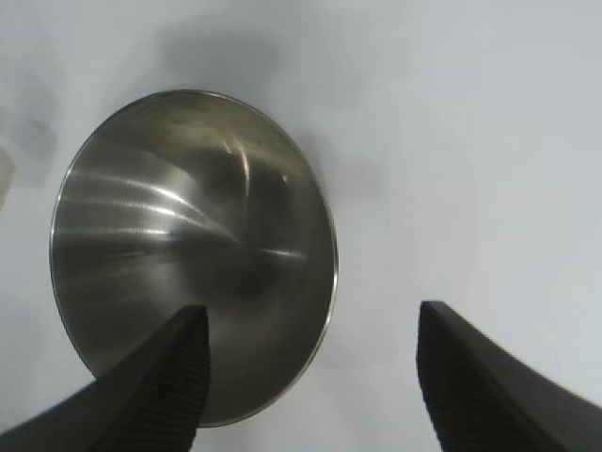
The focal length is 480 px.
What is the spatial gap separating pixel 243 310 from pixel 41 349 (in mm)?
194

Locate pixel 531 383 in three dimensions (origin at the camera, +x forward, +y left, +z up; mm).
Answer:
(81, -38, -28)

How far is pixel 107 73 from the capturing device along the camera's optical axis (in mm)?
416

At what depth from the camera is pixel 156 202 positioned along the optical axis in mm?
368

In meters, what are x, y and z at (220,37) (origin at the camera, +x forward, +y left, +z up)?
(0.389, 0.067, 0.143)

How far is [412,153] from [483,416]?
0.276m

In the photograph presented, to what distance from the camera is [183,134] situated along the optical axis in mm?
338

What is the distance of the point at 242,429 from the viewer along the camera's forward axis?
0.368 meters

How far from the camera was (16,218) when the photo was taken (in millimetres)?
435

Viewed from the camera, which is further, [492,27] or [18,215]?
[18,215]

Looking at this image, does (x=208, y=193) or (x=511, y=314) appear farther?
(x=208, y=193)

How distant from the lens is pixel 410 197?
34.2cm

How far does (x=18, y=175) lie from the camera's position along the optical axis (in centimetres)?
43.7

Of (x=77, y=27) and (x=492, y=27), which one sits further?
(x=77, y=27)

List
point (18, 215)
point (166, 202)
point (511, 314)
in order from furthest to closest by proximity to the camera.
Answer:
1. point (18, 215)
2. point (166, 202)
3. point (511, 314)

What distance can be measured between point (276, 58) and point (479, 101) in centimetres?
15.4

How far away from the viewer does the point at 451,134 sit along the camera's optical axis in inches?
13.27

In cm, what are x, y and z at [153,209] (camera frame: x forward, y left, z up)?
(36.9, 11.5, 0.4)

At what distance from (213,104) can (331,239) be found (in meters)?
0.113

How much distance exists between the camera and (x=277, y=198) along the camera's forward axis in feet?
1.179

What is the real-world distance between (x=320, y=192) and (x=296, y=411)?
0.589ft

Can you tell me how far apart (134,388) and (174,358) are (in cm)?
1.3

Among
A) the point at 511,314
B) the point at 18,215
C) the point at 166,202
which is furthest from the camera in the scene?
the point at 18,215
